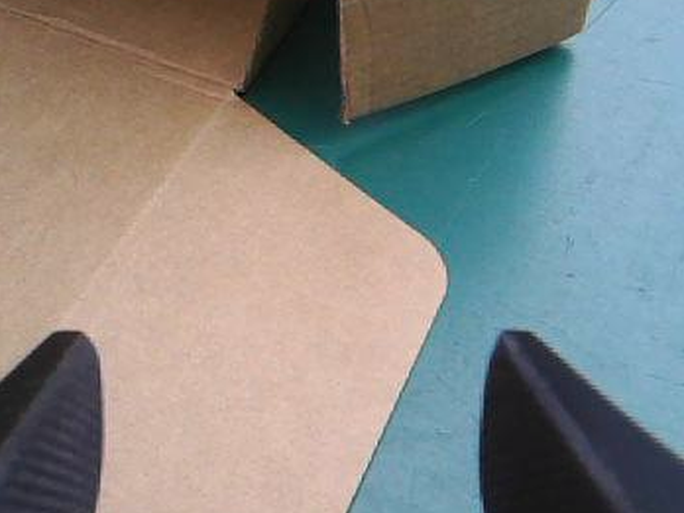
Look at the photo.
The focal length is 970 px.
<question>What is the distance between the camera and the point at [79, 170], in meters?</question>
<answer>About 0.322 m.</answer>
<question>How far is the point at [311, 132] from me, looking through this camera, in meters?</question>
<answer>0.334 m, roughly.</answer>
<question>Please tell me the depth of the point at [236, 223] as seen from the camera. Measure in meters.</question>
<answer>The point at [236, 223] sits about 0.313 m away.</answer>
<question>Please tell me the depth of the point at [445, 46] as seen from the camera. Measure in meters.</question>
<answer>0.323 m, roughly.</answer>
